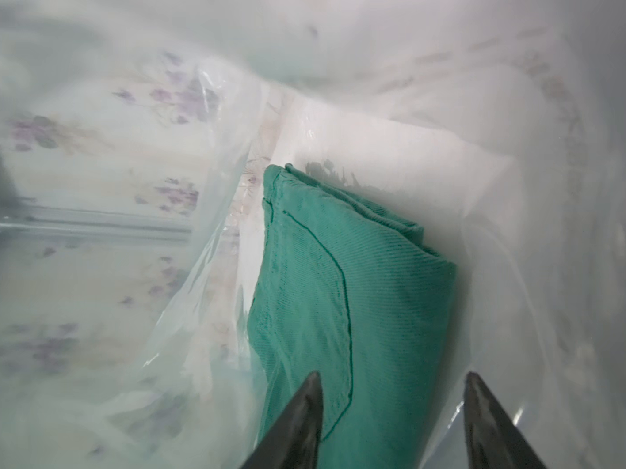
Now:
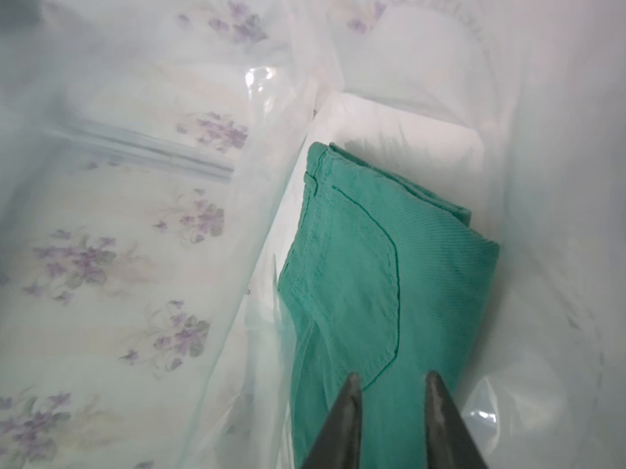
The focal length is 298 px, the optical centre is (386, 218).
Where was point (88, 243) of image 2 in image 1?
[47, 333]
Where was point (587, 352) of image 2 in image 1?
[490, 330]
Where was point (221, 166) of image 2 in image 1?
[186, 230]
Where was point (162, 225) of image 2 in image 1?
[129, 300]
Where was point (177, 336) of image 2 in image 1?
[151, 417]
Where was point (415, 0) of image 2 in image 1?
[332, 41]
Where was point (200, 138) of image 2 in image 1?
[161, 206]
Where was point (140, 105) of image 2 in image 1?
[94, 183]
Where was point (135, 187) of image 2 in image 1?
[96, 266]
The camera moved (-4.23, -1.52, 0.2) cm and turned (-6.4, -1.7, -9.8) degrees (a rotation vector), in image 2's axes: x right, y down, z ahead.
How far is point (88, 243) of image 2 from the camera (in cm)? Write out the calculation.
In image 1: (47, 333)
Lens distortion: small, but non-square pixels can throw off triangulation
Depth: about 50.4 cm
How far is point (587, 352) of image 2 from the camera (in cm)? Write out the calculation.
In image 1: (490, 330)
Lens distortion: small, but non-square pixels can throw off triangulation
Depth: about 12.0 cm
